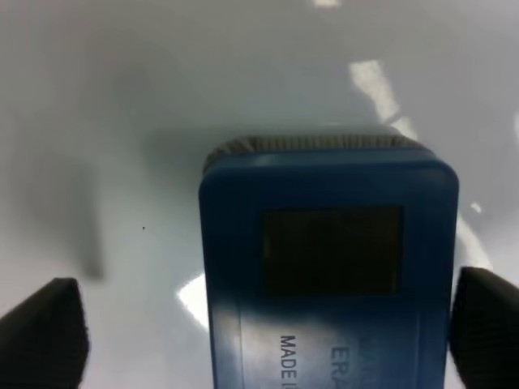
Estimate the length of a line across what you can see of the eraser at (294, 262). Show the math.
Real size ≈ 5.4 cm
Edge pixels: (204, 262), (452, 262)
Size in the image = 452 - 204 = 248 px
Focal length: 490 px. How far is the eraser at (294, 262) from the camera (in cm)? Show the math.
Depth = focal length × real size / size in the image = 490 × 5.4 / 248 = 10.7 cm
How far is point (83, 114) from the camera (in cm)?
12.3
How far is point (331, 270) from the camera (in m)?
0.108
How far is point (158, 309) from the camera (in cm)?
13.8
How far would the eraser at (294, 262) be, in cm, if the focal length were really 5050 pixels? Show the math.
Depth = focal length × real size / size in the image = 5050 × 5.4 / 248 = 110.0 cm
